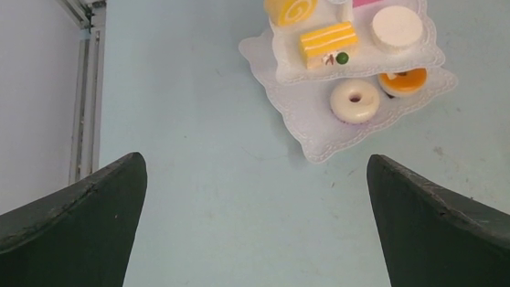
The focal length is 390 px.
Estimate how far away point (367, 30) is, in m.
0.478
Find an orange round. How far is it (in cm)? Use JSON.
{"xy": [408, 82], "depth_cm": 55.1}
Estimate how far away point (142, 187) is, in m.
0.146
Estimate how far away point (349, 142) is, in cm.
54.6
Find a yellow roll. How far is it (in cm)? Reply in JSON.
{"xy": [289, 3], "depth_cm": 46.1}
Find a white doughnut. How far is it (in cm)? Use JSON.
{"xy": [354, 94], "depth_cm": 55.9}
